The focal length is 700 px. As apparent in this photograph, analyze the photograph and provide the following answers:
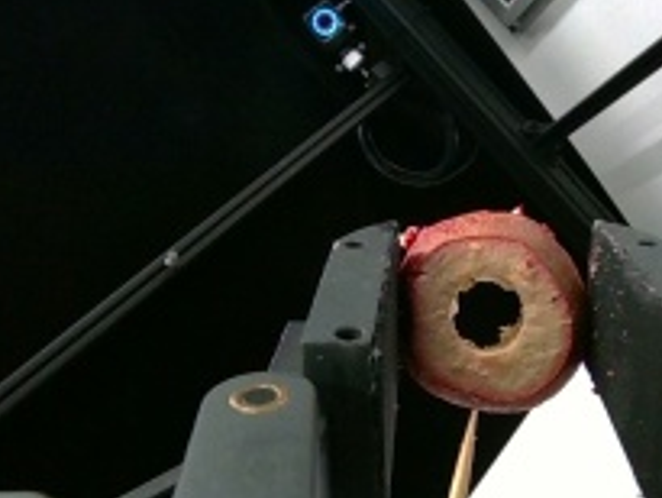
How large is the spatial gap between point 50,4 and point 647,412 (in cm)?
135.6

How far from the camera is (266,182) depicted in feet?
4.255

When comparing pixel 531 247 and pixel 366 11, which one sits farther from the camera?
pixel 366 11

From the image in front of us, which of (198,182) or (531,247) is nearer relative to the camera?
(531,247)

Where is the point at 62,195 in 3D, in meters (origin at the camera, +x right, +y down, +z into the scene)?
(-0.428, -0.087, 1.215)

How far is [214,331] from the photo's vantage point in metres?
1.249

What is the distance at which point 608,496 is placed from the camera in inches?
14.97

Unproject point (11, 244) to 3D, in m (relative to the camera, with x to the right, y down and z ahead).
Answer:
(-0.492, -0.008, 1.182)

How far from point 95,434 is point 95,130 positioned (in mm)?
497

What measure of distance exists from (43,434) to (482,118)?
3.019ft

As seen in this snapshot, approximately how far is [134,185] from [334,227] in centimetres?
35.9

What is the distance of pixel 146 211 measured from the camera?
124.9cm

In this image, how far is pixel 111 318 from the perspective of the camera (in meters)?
1.173

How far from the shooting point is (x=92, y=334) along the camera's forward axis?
3.801 feet

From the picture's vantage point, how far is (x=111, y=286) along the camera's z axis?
121.0 centimetres

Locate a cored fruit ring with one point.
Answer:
(537, 350)

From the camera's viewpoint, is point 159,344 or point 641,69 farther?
point 159,344

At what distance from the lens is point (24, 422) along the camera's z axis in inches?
44.49
